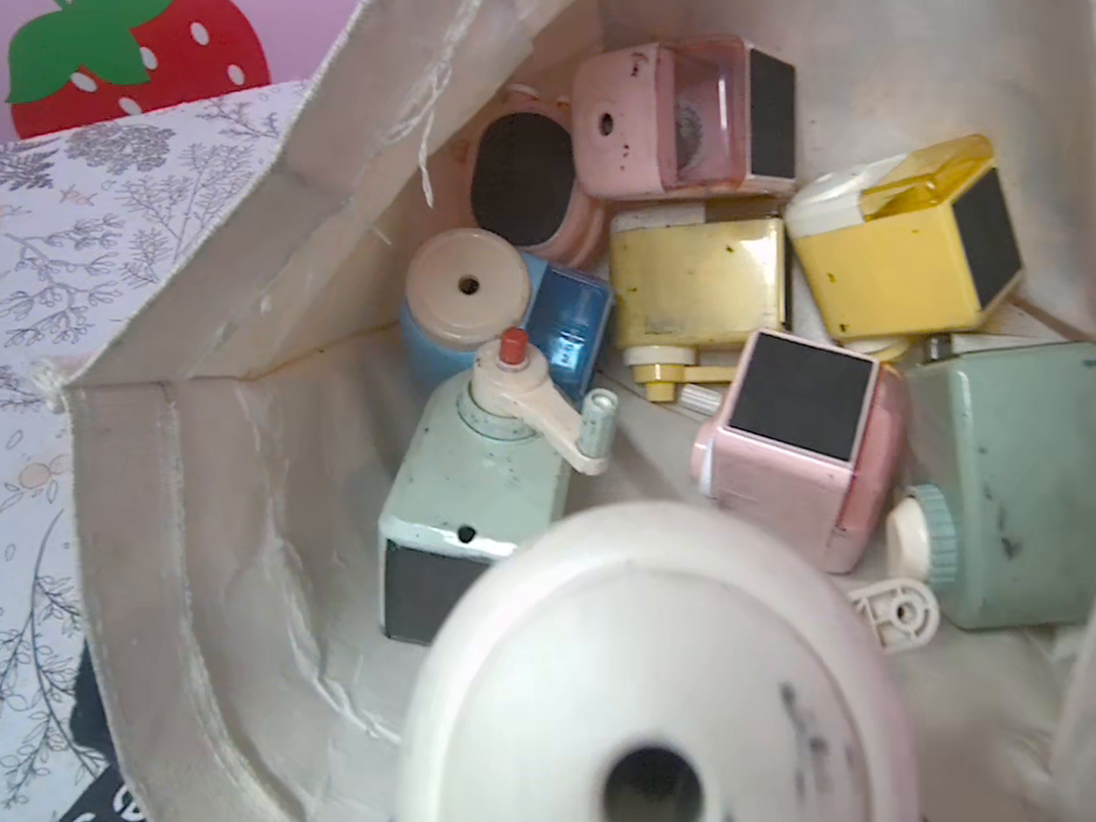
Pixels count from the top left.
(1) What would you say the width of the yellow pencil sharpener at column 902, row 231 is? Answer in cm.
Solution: That'd be about 7.9 cm.
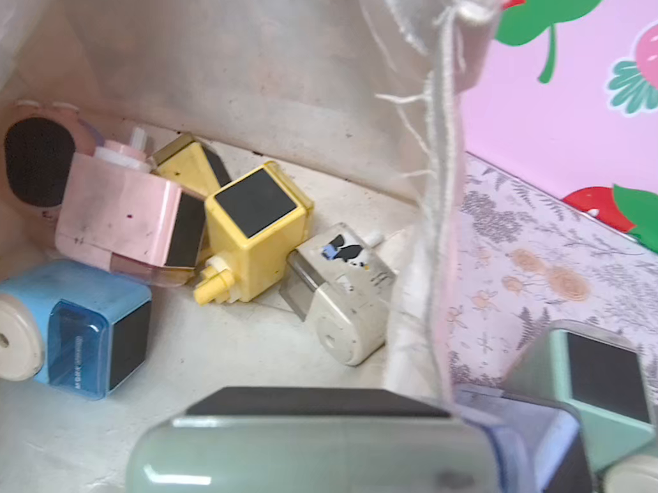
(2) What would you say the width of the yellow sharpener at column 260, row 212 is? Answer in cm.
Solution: That'd be about 6.6 cm.
